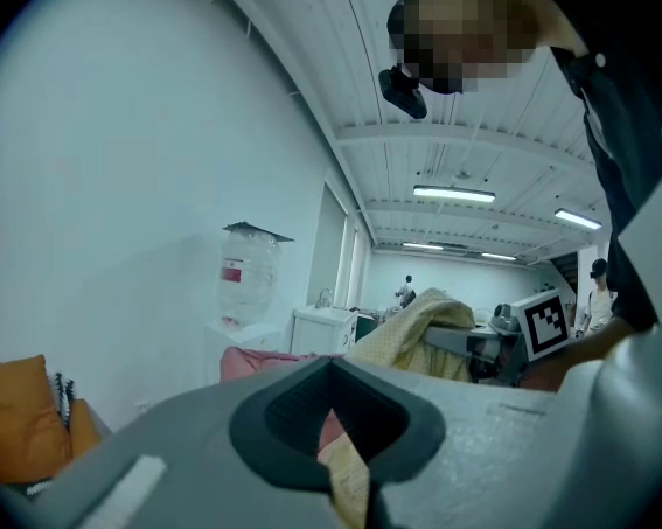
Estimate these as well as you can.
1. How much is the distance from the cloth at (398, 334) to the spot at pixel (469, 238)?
5.01 m.
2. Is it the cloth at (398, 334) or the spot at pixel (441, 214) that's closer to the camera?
The cloth at (398, 334).
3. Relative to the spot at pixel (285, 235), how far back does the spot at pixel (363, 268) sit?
3.14 m.
